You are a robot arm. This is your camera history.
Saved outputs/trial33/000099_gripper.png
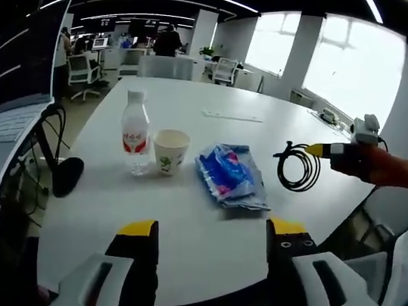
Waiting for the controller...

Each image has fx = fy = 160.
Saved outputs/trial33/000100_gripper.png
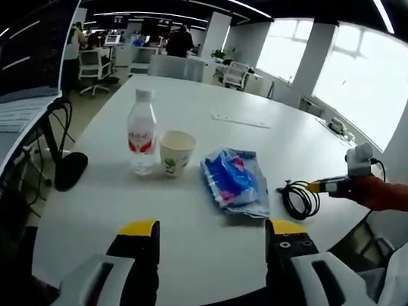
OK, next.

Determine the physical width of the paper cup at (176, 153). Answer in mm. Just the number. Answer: 64
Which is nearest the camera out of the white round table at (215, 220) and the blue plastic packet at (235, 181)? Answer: white round table
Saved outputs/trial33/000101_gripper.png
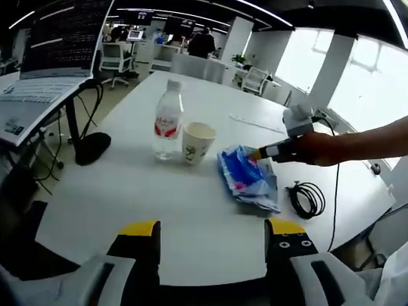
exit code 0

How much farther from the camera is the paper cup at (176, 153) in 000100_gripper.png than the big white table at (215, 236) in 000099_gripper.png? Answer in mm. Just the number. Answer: 40
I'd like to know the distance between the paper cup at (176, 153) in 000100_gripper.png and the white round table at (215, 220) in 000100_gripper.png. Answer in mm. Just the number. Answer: 144
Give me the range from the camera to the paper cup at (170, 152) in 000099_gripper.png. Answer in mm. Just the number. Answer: 288
